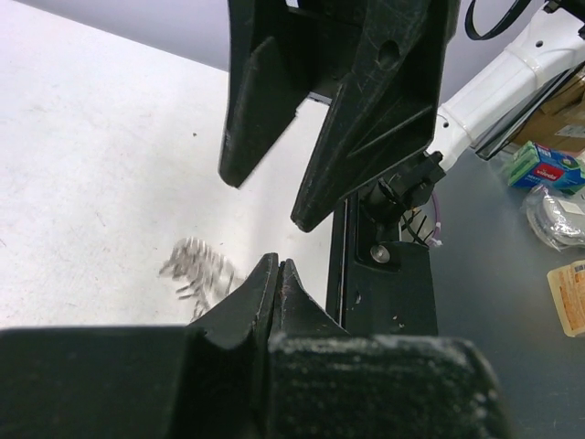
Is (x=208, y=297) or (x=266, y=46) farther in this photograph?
(x=208, y=297)

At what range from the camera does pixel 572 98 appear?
0.743m

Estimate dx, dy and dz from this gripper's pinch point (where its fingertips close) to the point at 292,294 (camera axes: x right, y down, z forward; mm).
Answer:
(5, 2, -49)

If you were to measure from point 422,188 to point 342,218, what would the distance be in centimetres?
12.5

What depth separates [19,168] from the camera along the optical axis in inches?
17.56

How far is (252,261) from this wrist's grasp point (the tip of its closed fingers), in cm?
31.9

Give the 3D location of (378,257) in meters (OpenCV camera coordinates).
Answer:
(0.126, 0.048, 0.514)

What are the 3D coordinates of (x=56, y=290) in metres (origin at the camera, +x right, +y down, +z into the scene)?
(-0.249, 0.071, 0.378)

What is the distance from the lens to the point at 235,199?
1.684 feet

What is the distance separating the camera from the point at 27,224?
410 mm

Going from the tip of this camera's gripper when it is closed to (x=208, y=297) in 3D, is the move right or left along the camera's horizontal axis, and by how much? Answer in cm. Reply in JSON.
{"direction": "left", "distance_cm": 9.0}

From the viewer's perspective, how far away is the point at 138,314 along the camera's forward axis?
388 millimetres

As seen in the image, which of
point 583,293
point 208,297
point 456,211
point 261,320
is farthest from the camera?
point 456,211

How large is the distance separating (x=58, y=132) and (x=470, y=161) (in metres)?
0.734

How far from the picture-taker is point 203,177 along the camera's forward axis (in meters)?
0.519

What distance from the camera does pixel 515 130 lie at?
2.314 ft

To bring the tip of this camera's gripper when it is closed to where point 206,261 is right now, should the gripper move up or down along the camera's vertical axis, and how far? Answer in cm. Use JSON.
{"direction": "down", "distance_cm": 2.9}

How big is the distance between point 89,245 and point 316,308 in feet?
1.325

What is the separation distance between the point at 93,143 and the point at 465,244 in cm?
59.4

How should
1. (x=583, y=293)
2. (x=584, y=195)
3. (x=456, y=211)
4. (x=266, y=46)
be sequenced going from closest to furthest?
(x=266, y=46)
(x=583, y=293)
(x=456, y=211)
(x=584, y=195)

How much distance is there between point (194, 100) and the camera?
608 mm

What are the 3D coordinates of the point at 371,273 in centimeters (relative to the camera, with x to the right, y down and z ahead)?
(11.4, 7.1, 50.5)

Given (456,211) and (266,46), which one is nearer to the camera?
(266,46)

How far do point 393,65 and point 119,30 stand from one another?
747mm

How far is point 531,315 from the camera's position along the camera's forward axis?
54.5 centimetres

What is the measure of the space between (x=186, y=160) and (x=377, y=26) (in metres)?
0.449
